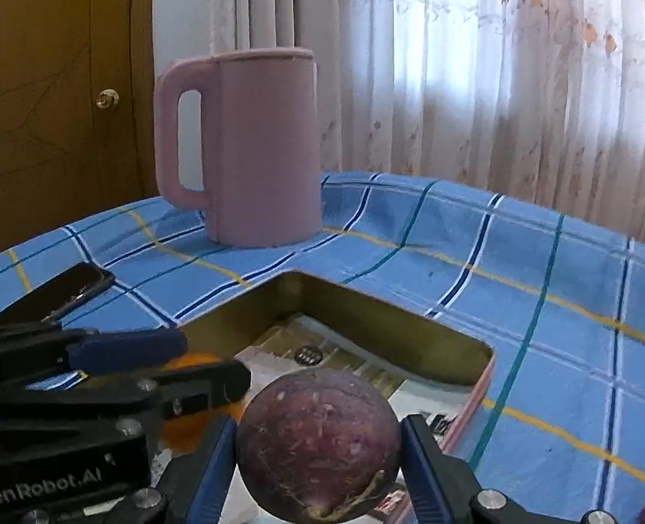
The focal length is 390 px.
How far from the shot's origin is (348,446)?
90 mm

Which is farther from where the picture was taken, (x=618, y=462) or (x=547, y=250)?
(x=547, y=250)

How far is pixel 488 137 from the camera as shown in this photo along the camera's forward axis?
1.213m

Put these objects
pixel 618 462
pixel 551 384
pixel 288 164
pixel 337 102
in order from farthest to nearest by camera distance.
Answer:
pixel 337 102 → pixel 288 164 → pixel 551 384 → pixel 618 462

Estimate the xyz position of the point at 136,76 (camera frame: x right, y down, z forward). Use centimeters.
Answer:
(-49.5, -52.6, 89.1)

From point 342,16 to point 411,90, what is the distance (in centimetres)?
30.7

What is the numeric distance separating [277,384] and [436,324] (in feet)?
0.413

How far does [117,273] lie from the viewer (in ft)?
1.184

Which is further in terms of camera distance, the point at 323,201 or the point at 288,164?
the point at 323,201

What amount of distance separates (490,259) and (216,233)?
0.959 ft

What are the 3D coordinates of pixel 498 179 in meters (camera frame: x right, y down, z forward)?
(0.633, -0.316, 1.299)

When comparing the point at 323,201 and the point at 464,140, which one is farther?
the point at 464,140

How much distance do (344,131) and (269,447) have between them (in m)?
1.054

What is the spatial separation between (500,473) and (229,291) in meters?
0.246

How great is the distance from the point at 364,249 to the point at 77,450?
1.177ft

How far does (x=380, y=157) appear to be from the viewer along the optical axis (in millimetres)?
1086

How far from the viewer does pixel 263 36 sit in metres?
0.849

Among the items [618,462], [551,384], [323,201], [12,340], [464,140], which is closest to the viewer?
[12,340]

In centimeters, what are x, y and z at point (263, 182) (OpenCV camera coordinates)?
(-6.1, -8.4, 39.9)

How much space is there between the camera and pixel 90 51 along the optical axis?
2.588 ft

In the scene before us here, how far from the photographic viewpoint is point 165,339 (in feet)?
0.561

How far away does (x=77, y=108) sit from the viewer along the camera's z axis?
0.830 metres

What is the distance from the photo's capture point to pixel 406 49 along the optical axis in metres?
1.016
